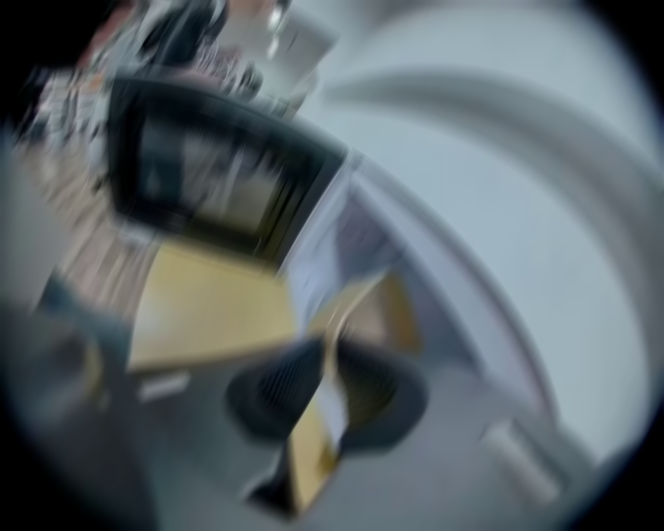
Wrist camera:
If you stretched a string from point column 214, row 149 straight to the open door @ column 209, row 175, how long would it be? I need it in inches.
1.5 inches

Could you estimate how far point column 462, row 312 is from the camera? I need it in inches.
3.1 inches

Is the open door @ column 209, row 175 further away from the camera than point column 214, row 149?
yep

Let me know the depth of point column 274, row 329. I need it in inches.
9.5 inches

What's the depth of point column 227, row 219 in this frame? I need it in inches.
8.6 inches

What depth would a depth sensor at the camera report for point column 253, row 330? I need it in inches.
8.6 inches

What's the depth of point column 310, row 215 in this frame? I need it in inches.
9.0 inches

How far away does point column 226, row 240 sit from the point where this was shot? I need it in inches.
9.1 inches

